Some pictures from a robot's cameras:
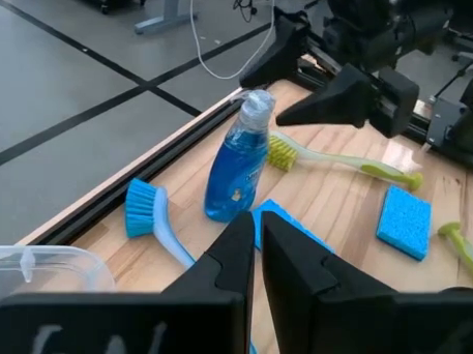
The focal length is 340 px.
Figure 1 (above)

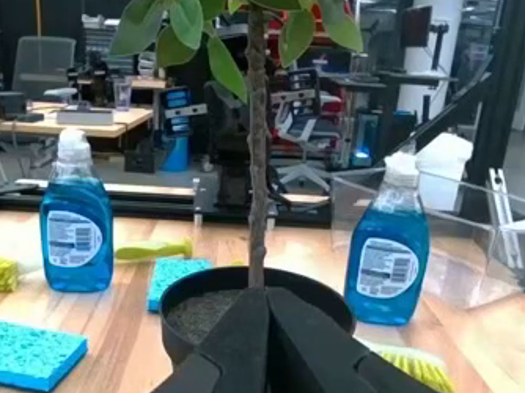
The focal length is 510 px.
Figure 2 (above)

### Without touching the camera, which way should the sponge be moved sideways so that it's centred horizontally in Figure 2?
right

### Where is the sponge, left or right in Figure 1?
right

